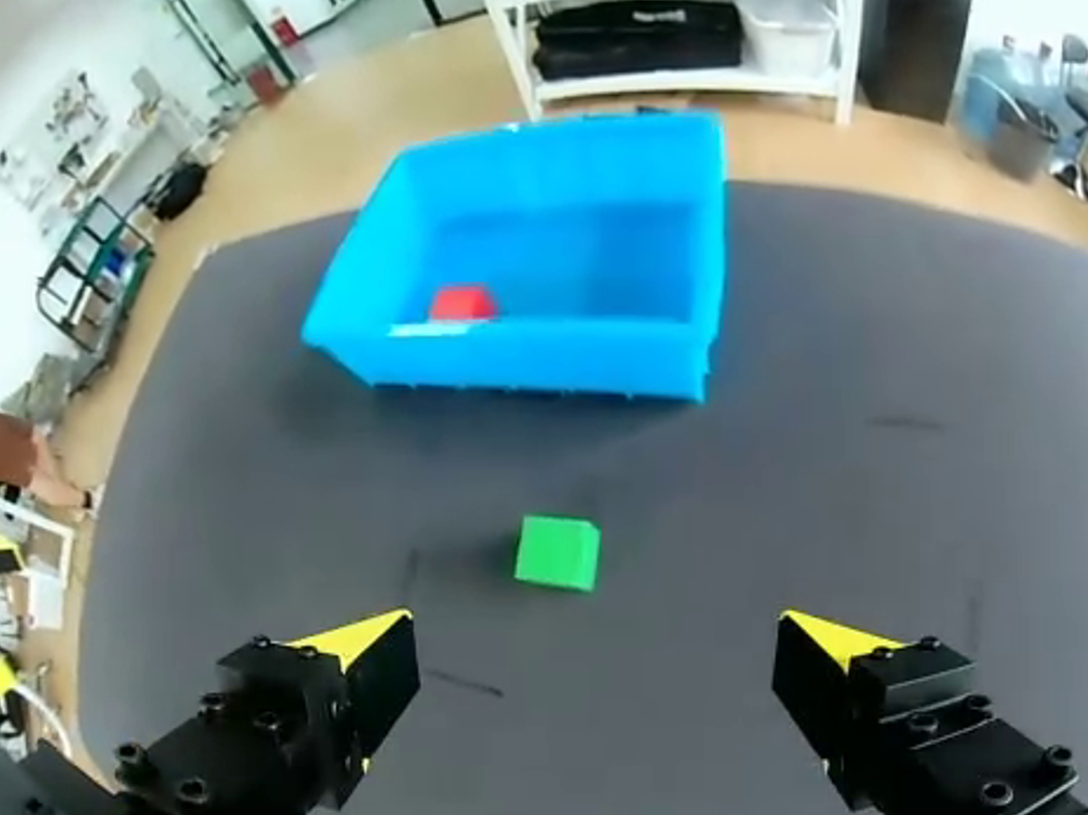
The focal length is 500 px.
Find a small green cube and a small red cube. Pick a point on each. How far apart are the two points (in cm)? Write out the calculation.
Small green cube: at (558, 548), depth: about 21.7 cm
Small red cube: at (459, 301), depth: about 27.4 cm
Gap across the image: about 14.6 cm
Depth gap = 27.4 - 21.7 = 5.7 cm
Total distance = sqrt(gap across the image^2 + depth gap^2) = sqrt(14.6^2 + 5.7^2) = 15.7 cm
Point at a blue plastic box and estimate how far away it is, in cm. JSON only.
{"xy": [583, 219], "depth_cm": 32.2}
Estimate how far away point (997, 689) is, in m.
0.174
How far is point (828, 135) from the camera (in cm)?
127.3
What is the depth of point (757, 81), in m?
1.251
